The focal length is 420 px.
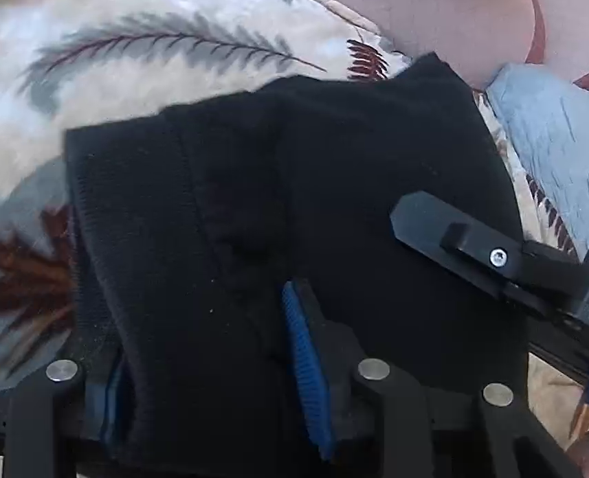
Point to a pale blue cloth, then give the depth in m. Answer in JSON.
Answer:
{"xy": [565, 142], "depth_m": 0.493}

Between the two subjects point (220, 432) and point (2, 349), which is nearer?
point (220, 432)

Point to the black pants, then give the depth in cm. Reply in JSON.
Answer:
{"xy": [290, 238], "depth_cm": 12.7}

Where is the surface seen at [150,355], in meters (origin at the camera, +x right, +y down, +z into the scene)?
(-0.032, 0.028, 0.092)

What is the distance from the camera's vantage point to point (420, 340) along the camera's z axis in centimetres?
13.1

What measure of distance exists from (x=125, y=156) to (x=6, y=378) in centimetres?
10.6

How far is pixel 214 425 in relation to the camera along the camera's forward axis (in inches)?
3.71

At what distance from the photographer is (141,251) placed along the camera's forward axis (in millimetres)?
101

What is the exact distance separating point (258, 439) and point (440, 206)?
3.51 inches

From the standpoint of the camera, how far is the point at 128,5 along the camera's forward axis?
0.851 ft

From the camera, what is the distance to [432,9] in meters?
0.49

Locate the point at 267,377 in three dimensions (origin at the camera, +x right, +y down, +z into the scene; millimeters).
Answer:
(-6, 35, 104)

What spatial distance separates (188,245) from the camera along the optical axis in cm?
10.6

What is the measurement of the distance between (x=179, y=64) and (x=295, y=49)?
5.35 inches

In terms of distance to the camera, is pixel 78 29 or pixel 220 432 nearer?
pixel 220 432

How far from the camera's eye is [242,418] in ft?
0.32

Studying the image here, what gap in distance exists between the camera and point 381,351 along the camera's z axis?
0.415 ft

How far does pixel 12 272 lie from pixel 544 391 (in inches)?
17.60
